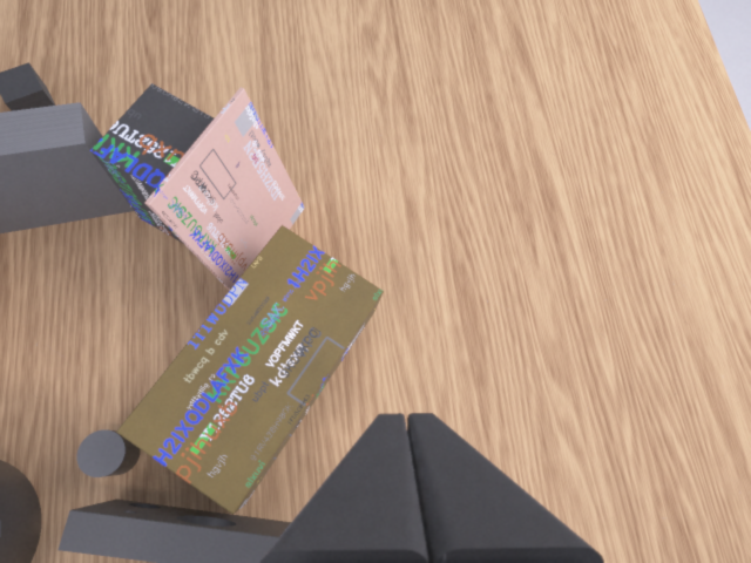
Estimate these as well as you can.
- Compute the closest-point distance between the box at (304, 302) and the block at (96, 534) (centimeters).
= 0.8
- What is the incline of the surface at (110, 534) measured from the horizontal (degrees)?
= 0
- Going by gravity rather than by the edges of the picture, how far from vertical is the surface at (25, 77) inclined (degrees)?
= 90
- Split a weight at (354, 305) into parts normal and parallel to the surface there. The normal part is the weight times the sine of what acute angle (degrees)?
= 90
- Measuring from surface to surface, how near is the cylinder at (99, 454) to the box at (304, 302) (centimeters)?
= 0.7
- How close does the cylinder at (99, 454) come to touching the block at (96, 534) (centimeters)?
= 1.6
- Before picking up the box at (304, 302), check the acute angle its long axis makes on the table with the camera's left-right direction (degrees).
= 57
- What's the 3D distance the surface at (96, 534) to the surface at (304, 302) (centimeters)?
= 18.6
